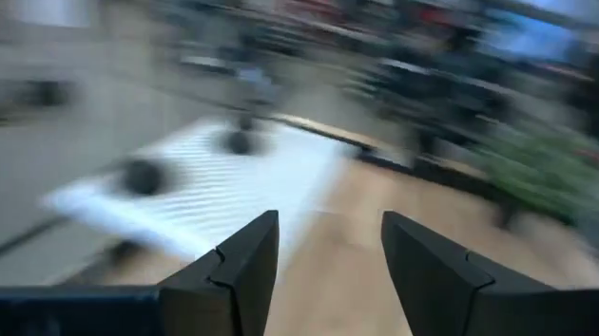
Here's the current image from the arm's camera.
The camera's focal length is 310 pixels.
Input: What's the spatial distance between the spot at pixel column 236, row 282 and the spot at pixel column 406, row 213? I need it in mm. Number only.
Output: 506
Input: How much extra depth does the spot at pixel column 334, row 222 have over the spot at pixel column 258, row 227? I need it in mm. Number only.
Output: 374
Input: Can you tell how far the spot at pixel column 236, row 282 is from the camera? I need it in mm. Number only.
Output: 61
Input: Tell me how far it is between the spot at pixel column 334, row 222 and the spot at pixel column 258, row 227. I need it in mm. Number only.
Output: 385
